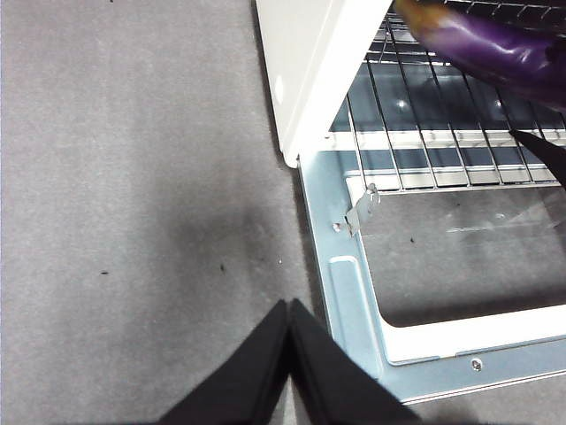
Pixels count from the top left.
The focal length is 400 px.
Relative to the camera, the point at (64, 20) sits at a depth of 34 cm.
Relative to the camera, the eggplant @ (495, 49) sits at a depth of 24 cm.
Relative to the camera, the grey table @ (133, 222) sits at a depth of 28 cm.
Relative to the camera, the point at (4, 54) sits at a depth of 31 cm.
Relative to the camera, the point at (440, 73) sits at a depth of 38 cm.
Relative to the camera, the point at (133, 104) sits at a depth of 32 cm.
